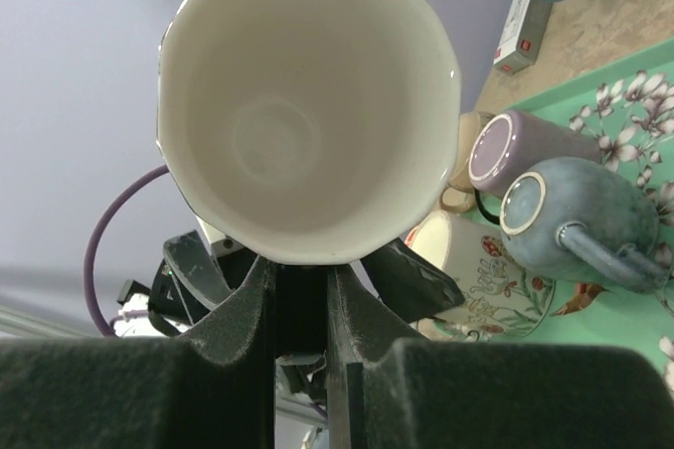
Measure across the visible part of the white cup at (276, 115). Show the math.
Actual size ≈ 7.6 cm
Edge pixels: (158, 115), (458, 115)
Apparent size = 458 - 158 = 300 px
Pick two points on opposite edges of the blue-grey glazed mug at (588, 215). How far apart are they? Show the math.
Actual size ≈ 8.7 cm
Edge pixels: (577, 281), (597, 164)
Apparent size = sqrt((597 - 577)^2 + (281 - 164)^2) = 119 px
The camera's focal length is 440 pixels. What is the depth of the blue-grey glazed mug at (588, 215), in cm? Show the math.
Depth = focal length * actual size / apparent size = 440 * 8.7 / 119 = 32.2 cm
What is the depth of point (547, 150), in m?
0.390
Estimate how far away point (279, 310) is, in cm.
12.9
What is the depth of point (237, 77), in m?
0.130
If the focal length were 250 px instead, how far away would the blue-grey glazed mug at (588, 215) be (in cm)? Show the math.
Depth = focal length * actual size / apparent size = 250 * 8.7 / 119 = 18.3 cm
